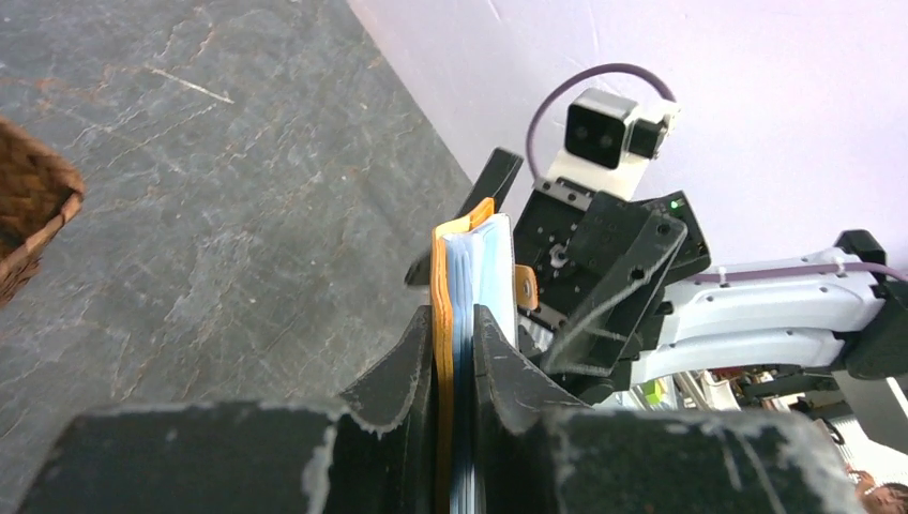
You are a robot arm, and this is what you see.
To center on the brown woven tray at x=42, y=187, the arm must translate left.
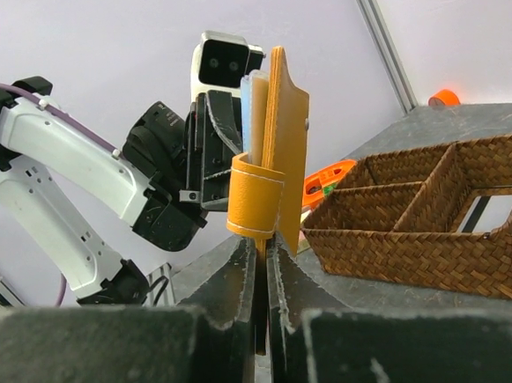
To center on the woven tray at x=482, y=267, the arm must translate right.
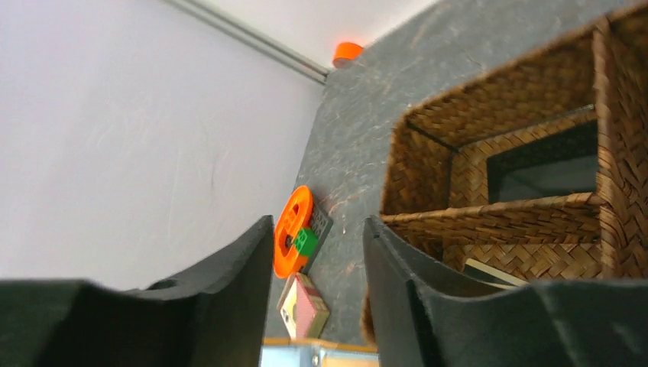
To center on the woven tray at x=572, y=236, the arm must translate right.
